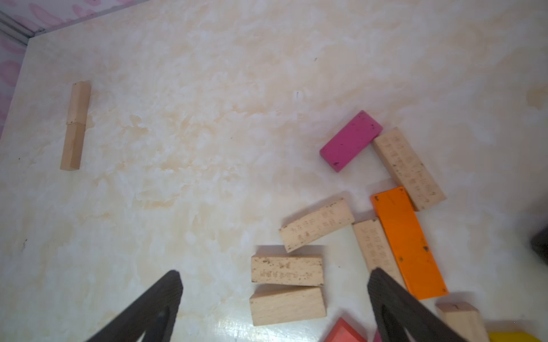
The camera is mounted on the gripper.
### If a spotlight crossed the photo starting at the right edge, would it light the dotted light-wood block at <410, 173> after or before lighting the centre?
Before

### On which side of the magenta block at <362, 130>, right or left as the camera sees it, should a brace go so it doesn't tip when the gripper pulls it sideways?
Left

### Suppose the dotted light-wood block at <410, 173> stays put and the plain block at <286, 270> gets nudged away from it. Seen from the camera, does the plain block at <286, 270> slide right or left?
Left

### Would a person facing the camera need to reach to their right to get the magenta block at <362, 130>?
No

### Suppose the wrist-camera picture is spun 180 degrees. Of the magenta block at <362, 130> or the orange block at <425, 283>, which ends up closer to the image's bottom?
The magenta block

